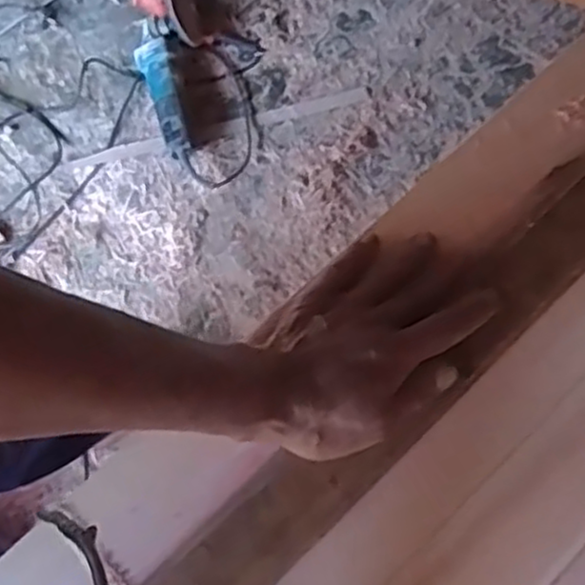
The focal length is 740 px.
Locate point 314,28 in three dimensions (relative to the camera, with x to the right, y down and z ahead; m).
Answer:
(0.041, -0.495, 1.364)

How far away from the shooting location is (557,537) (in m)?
0.471

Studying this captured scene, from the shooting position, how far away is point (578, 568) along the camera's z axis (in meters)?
0.468

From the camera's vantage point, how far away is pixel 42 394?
1.041 ft

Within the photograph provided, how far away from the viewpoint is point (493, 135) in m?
0.532

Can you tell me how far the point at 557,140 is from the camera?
0.539 meters

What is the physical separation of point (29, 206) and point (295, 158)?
0.469 m

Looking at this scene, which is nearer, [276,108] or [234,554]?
[234,554]

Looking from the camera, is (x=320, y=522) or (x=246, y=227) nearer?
(x=320, y=522)

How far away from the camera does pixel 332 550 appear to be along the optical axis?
457 mm

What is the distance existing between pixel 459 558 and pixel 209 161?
930 millimetres

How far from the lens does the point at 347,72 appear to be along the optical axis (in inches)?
52.98

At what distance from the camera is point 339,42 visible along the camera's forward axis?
4.460ft

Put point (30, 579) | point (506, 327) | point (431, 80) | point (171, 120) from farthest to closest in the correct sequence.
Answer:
point (431, 80), point (171, 120), point (506, 327), point (30, 579)

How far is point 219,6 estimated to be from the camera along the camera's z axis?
134.3 centimetres

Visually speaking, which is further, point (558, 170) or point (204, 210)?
point (204, 210)

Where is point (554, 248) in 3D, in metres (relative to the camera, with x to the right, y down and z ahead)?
(0.173, -0.030, 0.500)

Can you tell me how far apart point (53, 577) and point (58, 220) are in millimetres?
887

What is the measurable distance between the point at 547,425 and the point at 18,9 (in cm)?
120.5

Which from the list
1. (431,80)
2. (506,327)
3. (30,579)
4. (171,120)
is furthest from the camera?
(431,80)

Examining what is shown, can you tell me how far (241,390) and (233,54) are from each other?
3.440 feet

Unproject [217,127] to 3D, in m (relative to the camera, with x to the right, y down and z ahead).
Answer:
(-0.133, -0.294, 1.290)

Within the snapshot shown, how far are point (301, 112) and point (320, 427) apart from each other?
980mm
